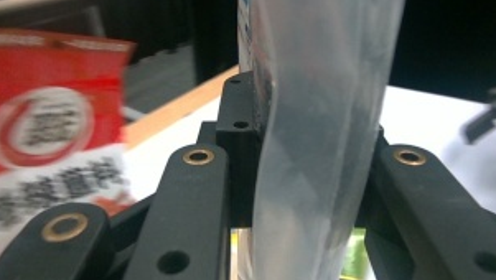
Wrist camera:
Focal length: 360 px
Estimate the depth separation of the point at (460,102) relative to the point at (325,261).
0.472m.
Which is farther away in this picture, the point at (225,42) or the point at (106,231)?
The point at (225,42).
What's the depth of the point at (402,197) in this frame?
0.066m.
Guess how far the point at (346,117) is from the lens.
0.069m.
